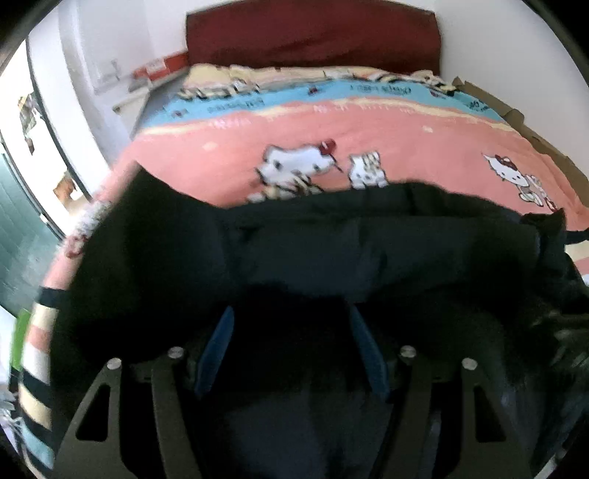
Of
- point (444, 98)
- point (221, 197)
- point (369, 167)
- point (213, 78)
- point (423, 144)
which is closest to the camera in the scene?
point (221, 197)

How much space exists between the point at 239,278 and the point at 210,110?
73.3 cm

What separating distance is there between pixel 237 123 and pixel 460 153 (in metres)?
0.54

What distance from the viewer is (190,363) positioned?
66mm

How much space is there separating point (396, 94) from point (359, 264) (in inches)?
33.30

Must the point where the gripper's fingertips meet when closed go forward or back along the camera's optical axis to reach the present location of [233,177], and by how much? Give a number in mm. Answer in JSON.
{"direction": "forward", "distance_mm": 199}

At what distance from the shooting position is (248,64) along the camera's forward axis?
2.845 ft

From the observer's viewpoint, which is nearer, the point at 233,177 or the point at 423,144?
the point at 233,177

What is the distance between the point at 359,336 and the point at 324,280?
36 mm

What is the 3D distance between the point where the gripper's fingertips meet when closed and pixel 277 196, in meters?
0.19

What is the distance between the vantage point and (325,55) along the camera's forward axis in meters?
0.84

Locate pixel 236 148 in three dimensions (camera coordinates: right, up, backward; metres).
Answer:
(-0.107, 0.194, -0.400)

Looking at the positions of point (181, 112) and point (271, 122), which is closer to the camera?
point (271, 122)

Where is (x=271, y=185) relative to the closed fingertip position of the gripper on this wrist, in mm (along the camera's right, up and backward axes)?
(-28, 123, -179)

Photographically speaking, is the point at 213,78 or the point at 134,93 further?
the point at 213,78

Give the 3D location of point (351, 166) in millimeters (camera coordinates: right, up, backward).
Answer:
(95, 131, -340)

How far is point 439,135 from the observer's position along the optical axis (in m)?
0.43

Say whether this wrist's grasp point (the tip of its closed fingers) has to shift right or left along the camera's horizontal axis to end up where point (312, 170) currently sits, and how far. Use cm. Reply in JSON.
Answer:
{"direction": "right", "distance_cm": 3.2}

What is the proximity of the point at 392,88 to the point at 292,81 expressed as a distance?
1.335 ft

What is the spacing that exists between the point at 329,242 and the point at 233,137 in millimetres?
421

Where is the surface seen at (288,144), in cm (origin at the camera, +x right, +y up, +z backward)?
(-0.7, 19.5, -39.3)

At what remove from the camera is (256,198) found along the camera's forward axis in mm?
289

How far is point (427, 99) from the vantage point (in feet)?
1.97

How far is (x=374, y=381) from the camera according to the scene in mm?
71

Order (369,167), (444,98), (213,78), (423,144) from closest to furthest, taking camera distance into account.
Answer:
(369,167), (423,144), (444,98), (213,78)

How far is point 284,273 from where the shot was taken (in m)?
0.12

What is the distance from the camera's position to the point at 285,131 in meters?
0.43
